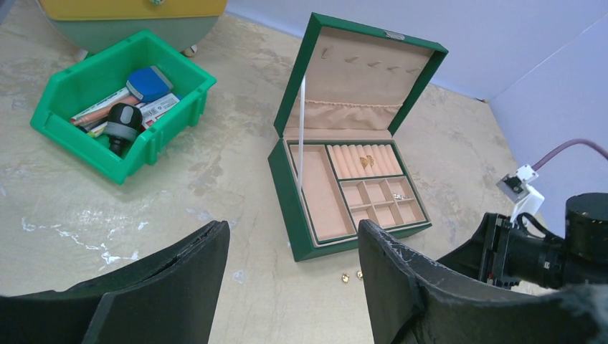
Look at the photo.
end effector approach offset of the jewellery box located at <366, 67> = 12.9 inches
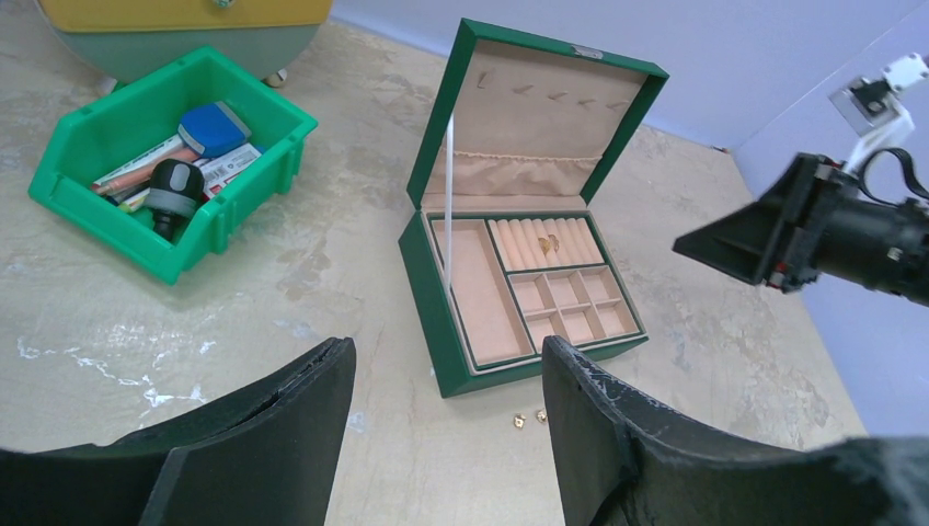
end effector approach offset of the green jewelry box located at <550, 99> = 13.2 inches
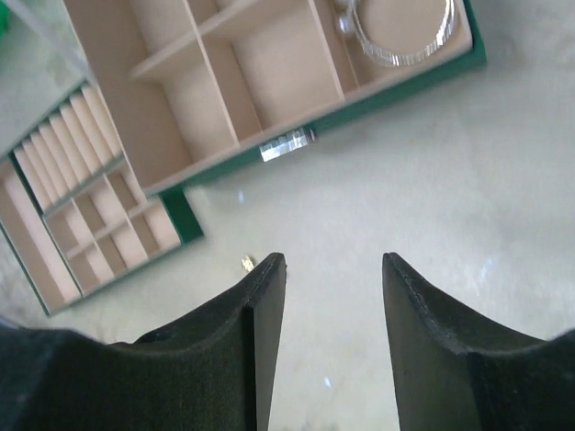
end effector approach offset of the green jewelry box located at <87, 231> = 5.9 inches
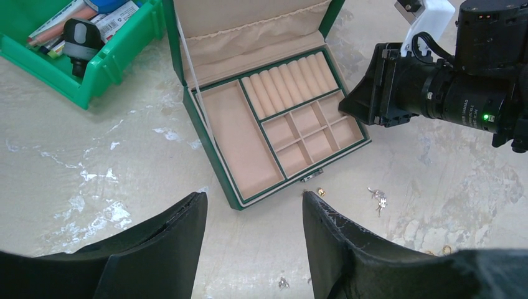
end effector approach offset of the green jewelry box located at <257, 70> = 9.9 inches
